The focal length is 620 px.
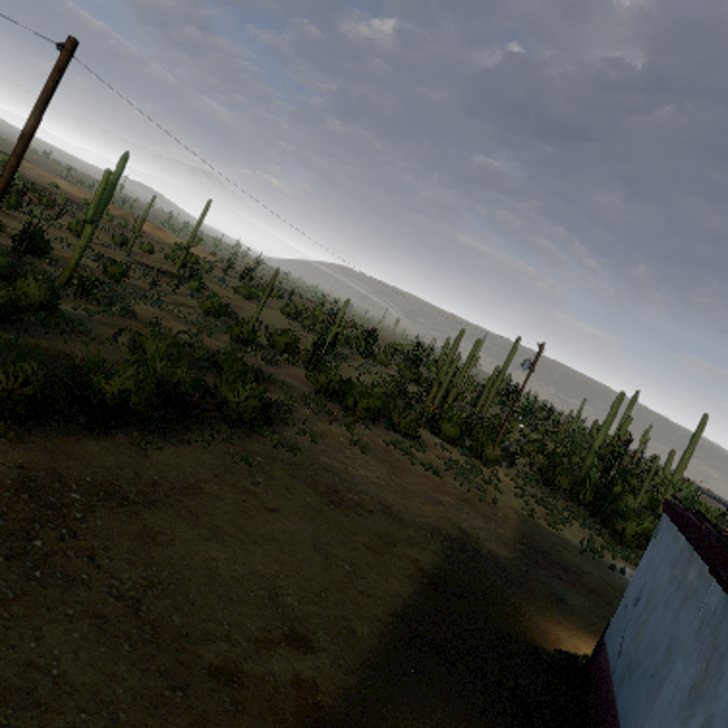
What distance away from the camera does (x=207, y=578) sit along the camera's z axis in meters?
11.1

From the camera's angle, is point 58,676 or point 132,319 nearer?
point 58,676

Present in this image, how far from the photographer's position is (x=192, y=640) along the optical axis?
9.42m

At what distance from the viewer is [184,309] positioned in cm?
4521

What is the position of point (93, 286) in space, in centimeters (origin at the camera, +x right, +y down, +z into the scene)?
(-1469, -424, 3243)

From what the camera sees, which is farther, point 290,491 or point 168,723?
point 290,491

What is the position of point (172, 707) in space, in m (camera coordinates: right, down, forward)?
(-2.34, 4.07, 8.10)

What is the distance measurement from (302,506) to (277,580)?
4.32 metres

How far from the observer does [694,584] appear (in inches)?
441

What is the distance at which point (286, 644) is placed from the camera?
10.5 metres

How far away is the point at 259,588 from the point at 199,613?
170 cm

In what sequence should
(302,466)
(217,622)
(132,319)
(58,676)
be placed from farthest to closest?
(132,319), (302,466), (217,622), (58,676)

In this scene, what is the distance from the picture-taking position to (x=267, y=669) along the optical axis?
9.67m

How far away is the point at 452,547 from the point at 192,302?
3878 cm

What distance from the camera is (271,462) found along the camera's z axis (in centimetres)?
1913

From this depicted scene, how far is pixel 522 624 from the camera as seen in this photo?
1636 cm

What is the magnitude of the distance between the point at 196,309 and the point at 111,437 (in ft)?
113

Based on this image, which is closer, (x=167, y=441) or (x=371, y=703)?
(x=371, y=703)

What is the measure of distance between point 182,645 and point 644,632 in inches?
336

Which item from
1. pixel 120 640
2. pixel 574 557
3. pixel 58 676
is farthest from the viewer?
pixel 574 557

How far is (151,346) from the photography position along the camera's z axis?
72.6ft

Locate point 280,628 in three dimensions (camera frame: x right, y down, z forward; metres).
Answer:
(-1.39, 4.21, 10.82)

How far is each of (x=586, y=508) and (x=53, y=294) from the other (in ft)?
108
